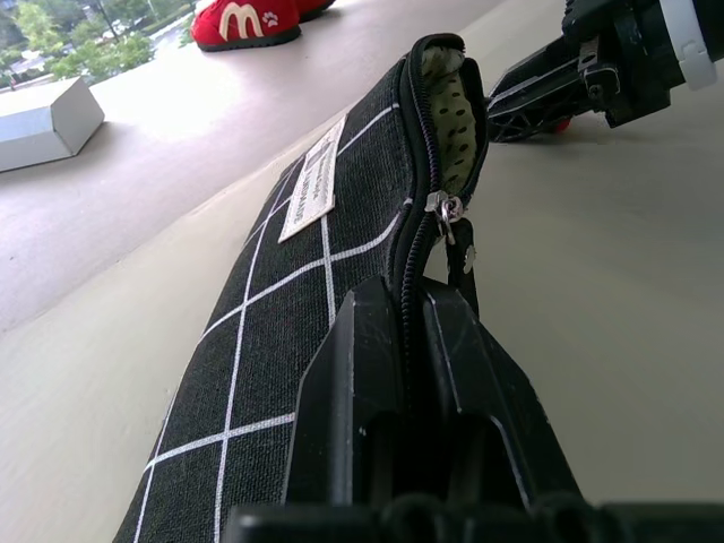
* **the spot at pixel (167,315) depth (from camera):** 8 in
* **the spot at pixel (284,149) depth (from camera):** 12 in
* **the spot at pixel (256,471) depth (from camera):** 4 in
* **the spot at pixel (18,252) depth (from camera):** 11 in
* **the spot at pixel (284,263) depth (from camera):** 5 in
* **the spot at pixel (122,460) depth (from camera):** 6 in
